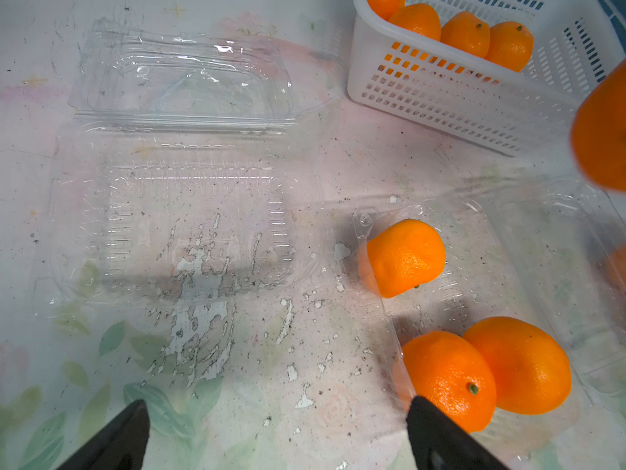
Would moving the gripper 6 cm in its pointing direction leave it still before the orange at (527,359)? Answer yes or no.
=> Yes.
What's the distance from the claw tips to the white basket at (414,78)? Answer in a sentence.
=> Measured from the fingertips, the white basket at (414,78) is 35.4 cm away.
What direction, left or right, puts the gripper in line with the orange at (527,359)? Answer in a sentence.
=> The lateral correction needed for the orange at (527,359) is to the right.
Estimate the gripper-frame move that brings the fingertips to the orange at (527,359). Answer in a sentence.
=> The gripper should go 19.6 cm to the right, 7.7 cm down and 8.6 cm forward.
